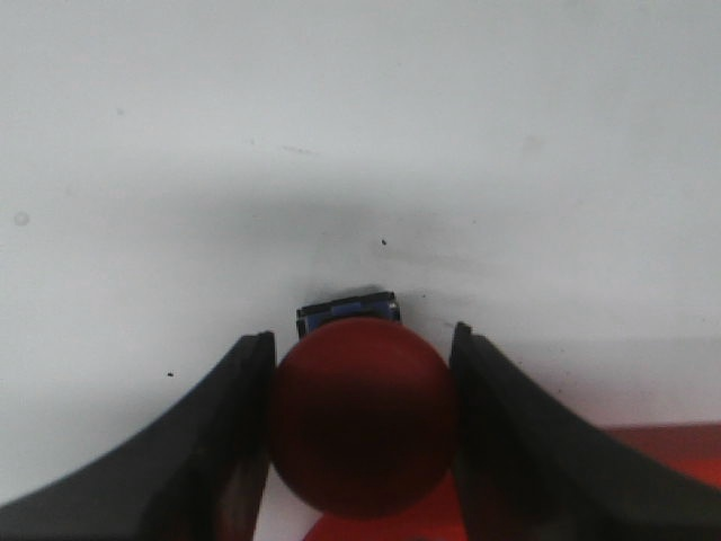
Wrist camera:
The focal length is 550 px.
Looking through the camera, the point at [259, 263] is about eighteen centimetres away.
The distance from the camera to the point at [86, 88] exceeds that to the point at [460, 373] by six centimetres.
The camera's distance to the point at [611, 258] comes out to twenty centimetres.
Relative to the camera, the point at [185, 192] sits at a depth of eighteen centimetres.
